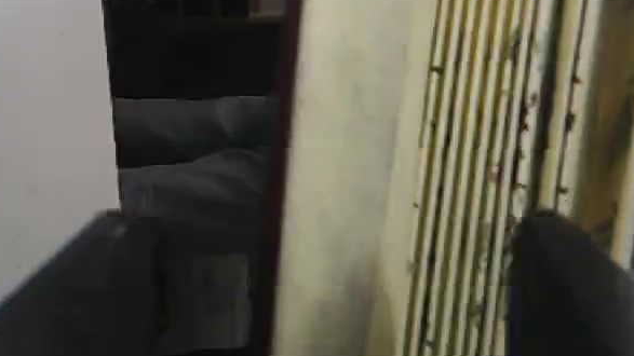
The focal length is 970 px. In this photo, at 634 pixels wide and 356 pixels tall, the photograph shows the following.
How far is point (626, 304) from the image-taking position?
0.094 metres

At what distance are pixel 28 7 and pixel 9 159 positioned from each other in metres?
0.077

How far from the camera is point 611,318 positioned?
0.091 m

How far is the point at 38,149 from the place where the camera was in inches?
16.05

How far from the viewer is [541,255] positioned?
0.106 metres

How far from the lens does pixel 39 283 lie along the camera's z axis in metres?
0.099

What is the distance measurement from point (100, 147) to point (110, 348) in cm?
43.5

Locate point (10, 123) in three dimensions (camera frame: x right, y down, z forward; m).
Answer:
(-0.116, -0.021, 0.371)

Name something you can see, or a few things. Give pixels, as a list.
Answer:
- pleats [375,41]

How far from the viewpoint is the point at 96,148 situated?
512 mm

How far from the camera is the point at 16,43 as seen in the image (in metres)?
0.387

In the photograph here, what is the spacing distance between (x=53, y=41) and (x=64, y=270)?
36.3cm

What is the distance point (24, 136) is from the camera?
38.8 centimetres

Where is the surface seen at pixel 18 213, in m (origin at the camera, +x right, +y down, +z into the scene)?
(-0.113, 0.013, 0.375)
